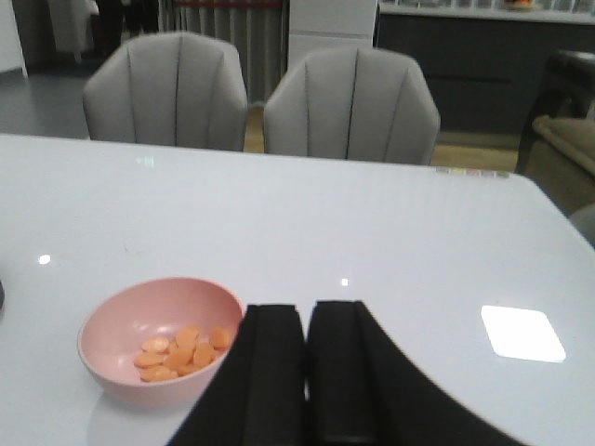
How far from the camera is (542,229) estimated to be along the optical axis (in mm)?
680

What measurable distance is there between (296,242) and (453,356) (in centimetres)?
25.5

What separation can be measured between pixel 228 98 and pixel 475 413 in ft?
3.542

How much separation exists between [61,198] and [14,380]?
38.0 centimetres

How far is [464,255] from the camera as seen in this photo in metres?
0.610

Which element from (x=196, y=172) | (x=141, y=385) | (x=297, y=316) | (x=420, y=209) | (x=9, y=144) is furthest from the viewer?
(x=9, y=144)

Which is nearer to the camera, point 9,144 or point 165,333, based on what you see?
point 165,333

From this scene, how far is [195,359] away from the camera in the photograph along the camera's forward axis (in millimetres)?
406

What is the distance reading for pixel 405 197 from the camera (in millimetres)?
761

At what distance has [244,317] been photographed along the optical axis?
4.48 inches

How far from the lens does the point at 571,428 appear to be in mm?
379

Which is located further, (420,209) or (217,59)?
(217,59)

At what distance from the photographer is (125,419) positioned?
371mm

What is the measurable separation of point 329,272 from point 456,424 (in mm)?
493

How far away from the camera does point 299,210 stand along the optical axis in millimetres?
708

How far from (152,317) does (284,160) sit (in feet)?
1.706

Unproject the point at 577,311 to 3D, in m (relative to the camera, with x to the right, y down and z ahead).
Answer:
(0.310, 0.110, 0.516)

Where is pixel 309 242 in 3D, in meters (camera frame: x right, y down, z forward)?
(0.011, 0.041, 0.624)

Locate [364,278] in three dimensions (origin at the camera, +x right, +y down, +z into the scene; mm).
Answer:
(78, 79, 554)

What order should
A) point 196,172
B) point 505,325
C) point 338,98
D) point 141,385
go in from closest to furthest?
1. point 141,385
2. point 505,325
3. point 196,172
4. point 338,98

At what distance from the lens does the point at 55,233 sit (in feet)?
2.059

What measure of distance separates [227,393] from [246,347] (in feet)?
0.051

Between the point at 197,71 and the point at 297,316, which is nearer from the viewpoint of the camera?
the point at 297,316
